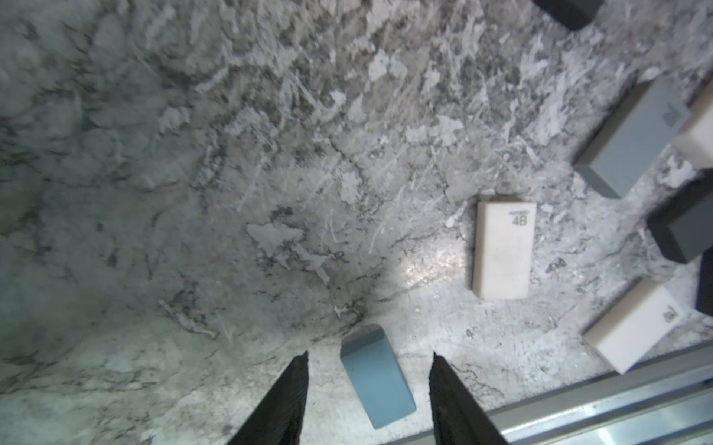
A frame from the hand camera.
1. In the direction the gripper is pointing, how far off is the white eraser at x=503, y=250? (in centimetres) No need to be exact. Write numbers in words.
Four centimetres.
2. Is the small blue-grey rectangular eraser at x=377, y=379 inside 8 centimetres of the manipulator's finger tips?
Yep.
3. Follow the gripper's pointing line: does it get within 4 centimetres of the white eraser at x=503, y=250?
Nope.
